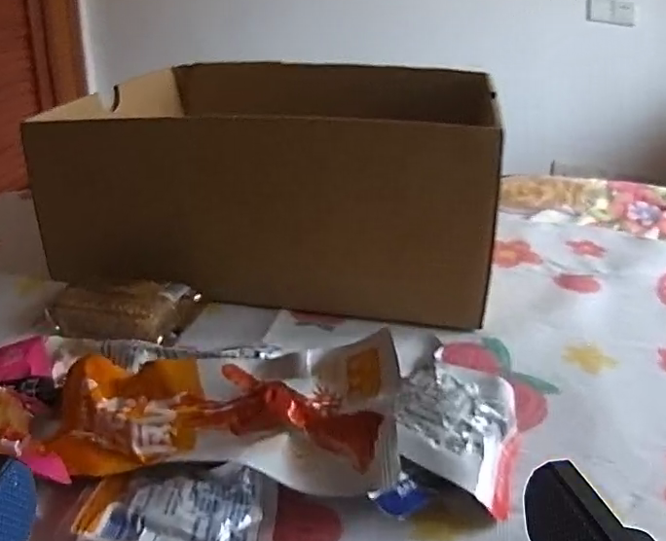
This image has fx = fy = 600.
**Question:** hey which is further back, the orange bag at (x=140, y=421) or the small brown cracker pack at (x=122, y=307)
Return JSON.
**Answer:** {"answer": "small brown cracker pack"}

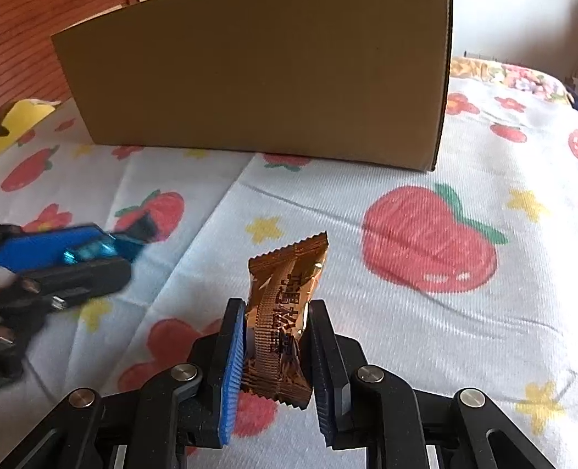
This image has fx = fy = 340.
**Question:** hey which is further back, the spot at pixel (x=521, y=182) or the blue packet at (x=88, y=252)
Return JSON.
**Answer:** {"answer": "spot at pixel (x=521, y=182)"}

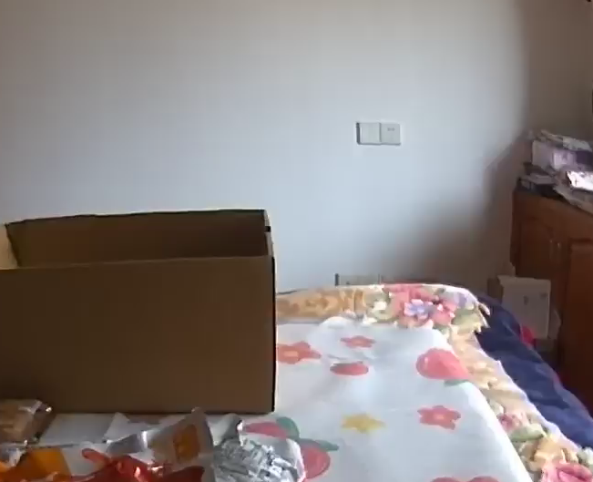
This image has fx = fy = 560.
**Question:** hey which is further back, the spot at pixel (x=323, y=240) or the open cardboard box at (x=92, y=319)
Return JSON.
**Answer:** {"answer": "spot at pixel (x=323, y=240)"}

